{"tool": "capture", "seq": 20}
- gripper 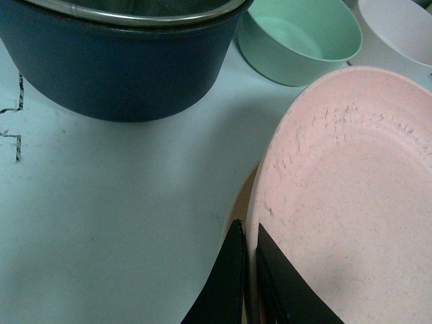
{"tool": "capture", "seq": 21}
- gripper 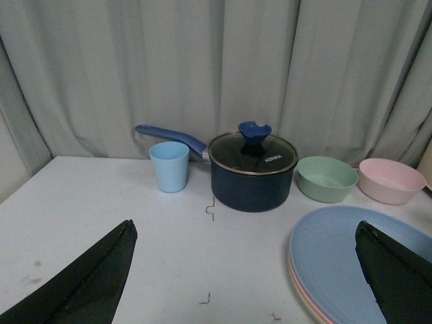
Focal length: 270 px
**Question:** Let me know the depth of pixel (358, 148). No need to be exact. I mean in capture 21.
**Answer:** approx. 609 millimeters

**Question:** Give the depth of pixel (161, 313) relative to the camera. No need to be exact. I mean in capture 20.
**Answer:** approx. 146 millimeters

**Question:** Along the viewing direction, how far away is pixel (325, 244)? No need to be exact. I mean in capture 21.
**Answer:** approx. 424 millimeters

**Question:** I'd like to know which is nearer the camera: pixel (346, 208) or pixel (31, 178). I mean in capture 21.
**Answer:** pixel (346, 208)

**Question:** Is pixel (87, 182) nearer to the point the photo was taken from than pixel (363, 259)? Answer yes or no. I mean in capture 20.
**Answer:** no

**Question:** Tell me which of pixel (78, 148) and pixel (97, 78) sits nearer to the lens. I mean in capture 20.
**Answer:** pixel (97, 78)

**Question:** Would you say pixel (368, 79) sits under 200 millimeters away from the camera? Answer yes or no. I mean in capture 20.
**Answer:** yes

